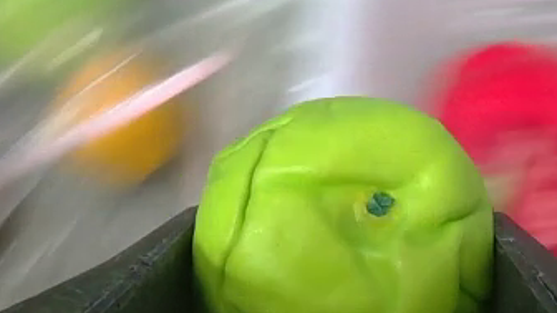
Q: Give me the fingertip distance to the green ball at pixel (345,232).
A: About 0.035 meters from the green ball at pixel (345,232).
